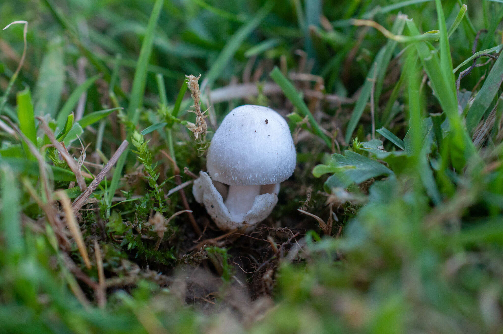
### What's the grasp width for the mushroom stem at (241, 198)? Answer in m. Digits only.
0.011

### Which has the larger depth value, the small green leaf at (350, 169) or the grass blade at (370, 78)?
grass blade

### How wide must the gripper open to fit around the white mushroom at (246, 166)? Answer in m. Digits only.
0.027

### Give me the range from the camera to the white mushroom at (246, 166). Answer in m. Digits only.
0.126

